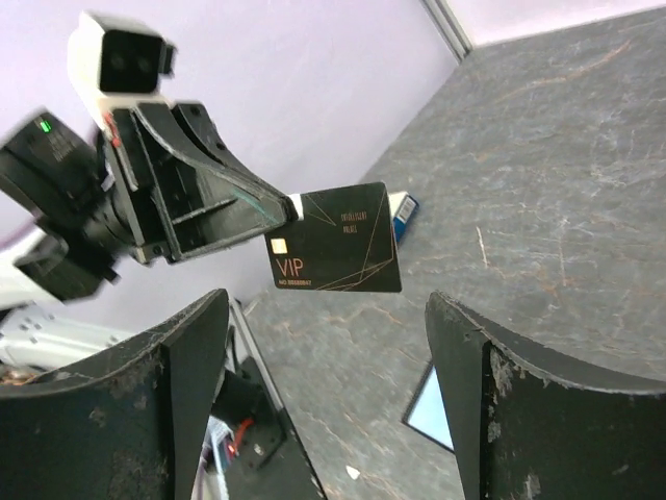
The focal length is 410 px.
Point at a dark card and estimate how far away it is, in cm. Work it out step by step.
Pixel: (340, 249)
Edges: (323, 191), (337, 290)
Size in the image = sqrt((337 - 323)^2 + (290 - 191)^2) = 100 px
True size: about 5.2 cm
Distance = focal length * true size / size in the image = 410 * 5.2 / 100 = 21.3 cm
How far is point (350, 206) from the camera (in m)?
0.20
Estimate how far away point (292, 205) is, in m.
0.22
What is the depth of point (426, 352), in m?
0.43
